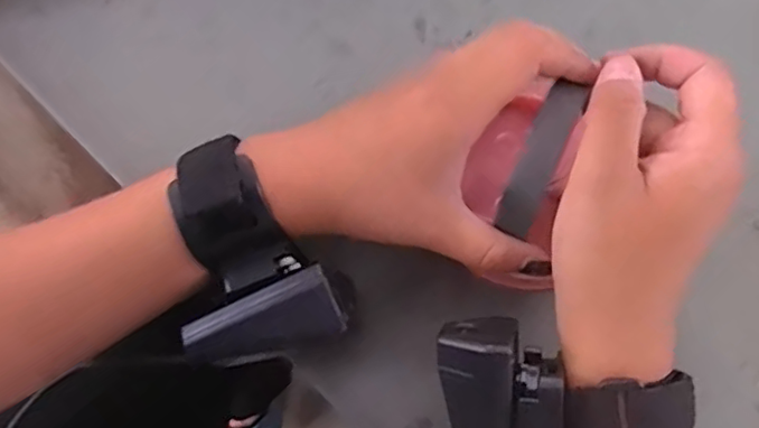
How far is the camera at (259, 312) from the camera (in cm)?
28.1
